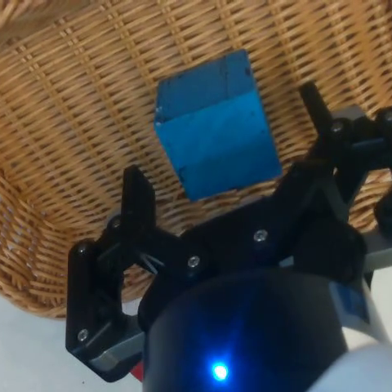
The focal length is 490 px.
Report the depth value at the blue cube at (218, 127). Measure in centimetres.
23.0 centimetres

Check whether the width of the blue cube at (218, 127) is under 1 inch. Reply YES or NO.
NO

